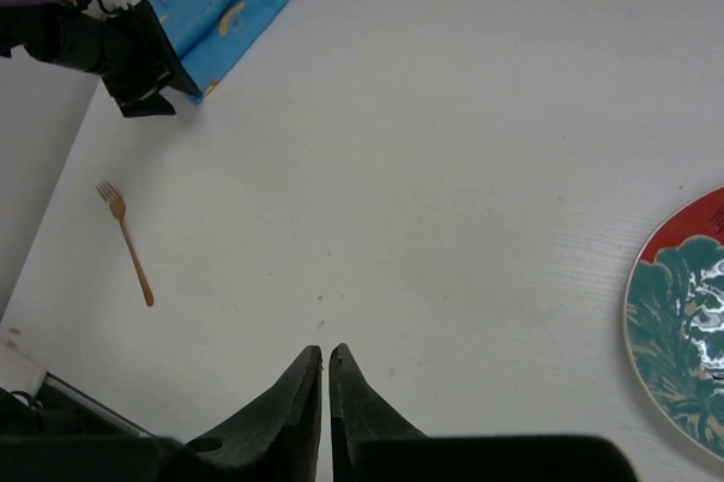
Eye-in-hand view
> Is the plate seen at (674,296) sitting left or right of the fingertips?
Right, no doubt.
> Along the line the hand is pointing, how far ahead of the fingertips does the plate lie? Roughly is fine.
133 mm or so.
